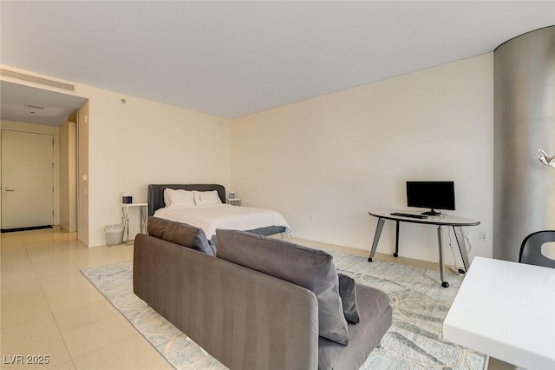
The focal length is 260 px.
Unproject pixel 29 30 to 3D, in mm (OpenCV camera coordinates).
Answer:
(-2640, -1636, 2746)

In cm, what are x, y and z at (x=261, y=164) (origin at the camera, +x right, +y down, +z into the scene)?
(-37, -47, 596)

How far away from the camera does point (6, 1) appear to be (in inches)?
90.6

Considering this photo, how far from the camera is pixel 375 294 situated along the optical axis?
170cm

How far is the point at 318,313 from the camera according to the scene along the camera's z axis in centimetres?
119

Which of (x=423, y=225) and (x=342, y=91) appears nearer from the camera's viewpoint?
(x=423, y=225)

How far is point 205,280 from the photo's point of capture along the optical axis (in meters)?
1.60

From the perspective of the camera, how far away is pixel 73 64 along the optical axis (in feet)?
11.7

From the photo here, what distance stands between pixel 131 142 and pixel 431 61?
16.9 feet

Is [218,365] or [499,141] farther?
[499,141]

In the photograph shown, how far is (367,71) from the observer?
379cm

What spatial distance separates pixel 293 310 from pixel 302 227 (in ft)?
13.6

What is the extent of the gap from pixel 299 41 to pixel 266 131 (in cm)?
295

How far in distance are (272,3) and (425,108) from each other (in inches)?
104

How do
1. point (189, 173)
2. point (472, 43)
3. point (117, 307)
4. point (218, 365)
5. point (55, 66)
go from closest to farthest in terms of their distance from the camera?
point (218, 365) < point (117, 307) < point (472, 43) < point (55, 66) < point (189, 173)

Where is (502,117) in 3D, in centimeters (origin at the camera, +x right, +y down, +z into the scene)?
(267, -80, 306)

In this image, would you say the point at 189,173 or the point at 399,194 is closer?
the point at 399,194

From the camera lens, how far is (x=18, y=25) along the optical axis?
2.66 metres

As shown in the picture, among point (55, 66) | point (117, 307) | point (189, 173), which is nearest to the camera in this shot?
point (117, 307)

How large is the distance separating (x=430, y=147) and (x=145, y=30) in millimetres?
3881

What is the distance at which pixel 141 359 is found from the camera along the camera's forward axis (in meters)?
1.70

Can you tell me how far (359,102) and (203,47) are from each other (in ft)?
8.61

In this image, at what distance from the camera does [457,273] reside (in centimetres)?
325
